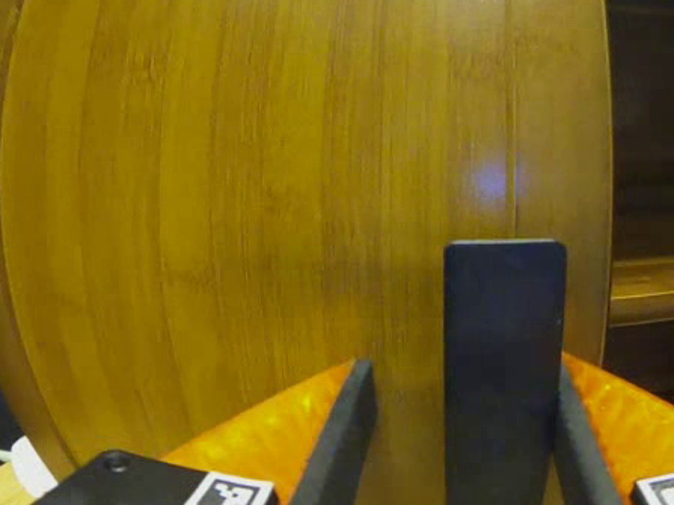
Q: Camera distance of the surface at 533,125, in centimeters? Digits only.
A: 14.4
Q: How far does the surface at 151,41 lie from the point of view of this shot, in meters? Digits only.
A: 0.160
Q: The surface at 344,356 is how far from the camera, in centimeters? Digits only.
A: 17.4
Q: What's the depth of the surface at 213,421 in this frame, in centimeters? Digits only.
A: 19.1
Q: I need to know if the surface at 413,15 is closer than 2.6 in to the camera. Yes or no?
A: no
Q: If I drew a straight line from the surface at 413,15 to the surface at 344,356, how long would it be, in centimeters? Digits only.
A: 13.8
